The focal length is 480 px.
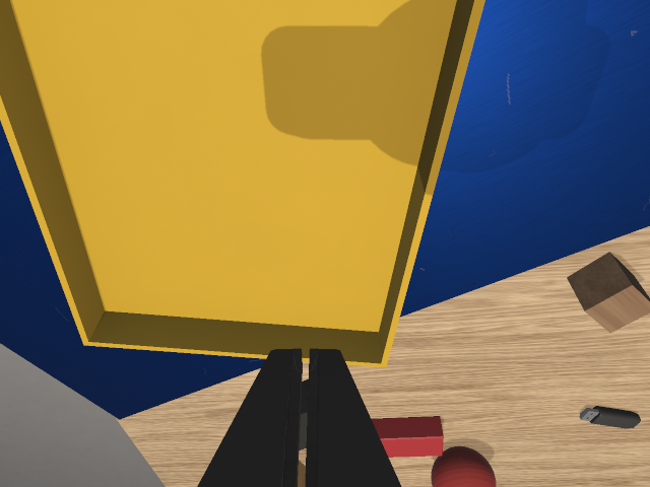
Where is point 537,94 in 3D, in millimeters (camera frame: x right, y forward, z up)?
(104, 233, 73)

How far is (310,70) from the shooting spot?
226 millimetres

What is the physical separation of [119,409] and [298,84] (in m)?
0.340

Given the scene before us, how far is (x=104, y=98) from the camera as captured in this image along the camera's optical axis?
0.237m

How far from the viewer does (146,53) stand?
0.223 meters

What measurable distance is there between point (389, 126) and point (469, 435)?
323mm

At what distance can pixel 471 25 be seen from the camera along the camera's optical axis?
0.608 feet

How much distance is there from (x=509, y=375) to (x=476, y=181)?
19.1 cm

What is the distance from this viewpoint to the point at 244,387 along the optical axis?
1.309 feet

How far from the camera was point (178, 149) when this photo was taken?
25.4 cm

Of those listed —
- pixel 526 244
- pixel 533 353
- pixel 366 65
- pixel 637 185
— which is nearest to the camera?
pixel 366 65

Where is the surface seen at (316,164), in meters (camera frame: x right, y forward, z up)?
(-0.005, 0.258, 0.043)

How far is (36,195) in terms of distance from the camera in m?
0.242

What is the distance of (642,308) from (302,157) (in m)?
0.222

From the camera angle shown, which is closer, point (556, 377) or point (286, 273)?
point (286, 273)

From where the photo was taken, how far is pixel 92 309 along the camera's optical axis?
317mm

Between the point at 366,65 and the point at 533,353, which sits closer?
the point at 366,65
